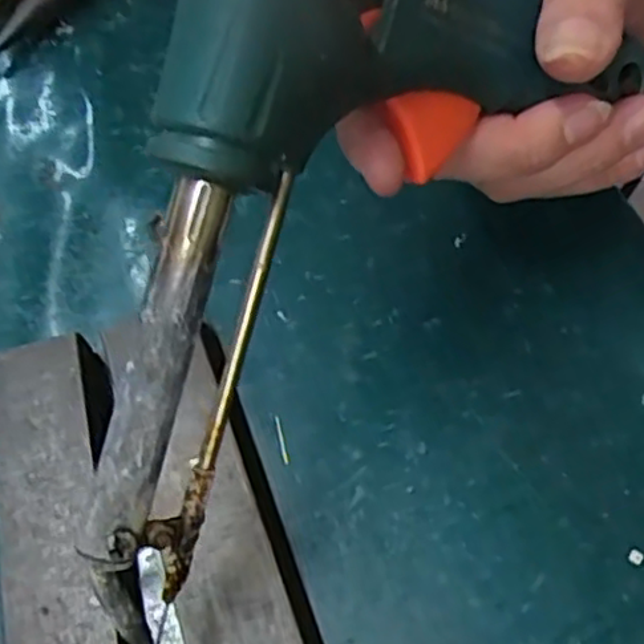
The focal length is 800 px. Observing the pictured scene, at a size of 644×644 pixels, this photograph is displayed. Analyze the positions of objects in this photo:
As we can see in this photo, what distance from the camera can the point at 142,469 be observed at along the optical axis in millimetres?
175

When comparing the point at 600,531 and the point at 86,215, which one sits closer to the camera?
the point at 600,531

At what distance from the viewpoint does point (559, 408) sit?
25.3 centimetres

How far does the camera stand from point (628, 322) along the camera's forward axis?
262mm

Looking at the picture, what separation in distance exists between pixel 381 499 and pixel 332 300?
2.85 inches

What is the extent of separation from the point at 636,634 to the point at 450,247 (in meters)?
0.139

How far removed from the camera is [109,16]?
348 millimetres

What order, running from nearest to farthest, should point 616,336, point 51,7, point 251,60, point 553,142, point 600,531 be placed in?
1. point 251,60
2. point 553,142
3. point 600,531
4. point 616,336
5. point 51,7

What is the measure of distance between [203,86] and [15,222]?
169 mm

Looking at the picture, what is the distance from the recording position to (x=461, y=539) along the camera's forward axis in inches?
9.35

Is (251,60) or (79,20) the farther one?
(79,20)

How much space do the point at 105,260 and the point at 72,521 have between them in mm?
97

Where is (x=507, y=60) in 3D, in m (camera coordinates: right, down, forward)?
(0.048, -0.067, 0.200)

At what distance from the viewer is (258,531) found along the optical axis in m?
0.231

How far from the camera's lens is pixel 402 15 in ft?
0.584

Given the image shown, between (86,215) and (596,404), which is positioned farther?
(86,215)

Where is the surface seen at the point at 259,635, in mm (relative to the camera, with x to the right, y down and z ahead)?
(-16, 84, 219)

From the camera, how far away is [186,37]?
0.167 m

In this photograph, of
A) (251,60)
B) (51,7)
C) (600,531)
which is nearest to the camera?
(251,60)

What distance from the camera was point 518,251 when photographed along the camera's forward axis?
0.920 ft

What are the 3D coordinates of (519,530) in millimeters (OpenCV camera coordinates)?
(60, 63, 237)

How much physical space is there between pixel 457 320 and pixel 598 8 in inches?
4.45
